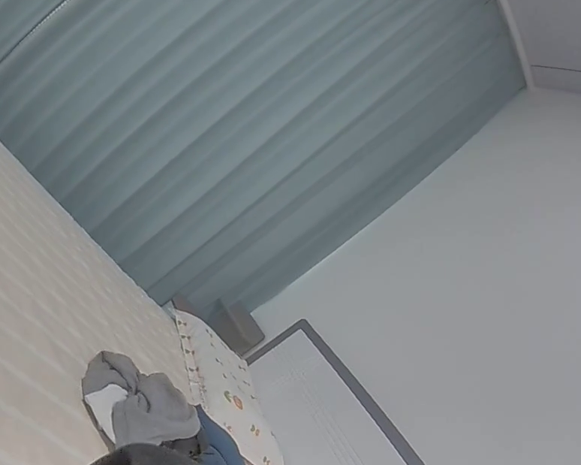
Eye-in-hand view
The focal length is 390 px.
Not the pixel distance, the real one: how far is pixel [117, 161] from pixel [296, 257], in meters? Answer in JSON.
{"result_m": 1.03}
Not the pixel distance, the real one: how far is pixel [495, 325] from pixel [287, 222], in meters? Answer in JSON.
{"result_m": 1.05}
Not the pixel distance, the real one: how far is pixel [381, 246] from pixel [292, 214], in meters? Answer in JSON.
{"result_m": 0.47}
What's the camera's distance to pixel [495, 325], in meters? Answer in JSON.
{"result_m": 1.37}
